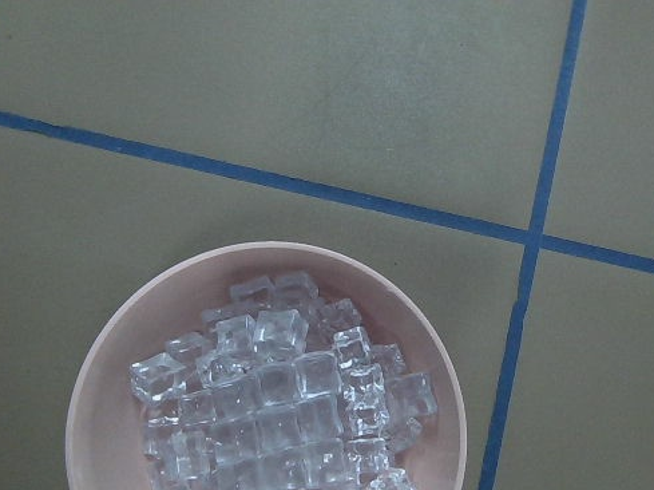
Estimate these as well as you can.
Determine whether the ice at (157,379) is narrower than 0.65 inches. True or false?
False.
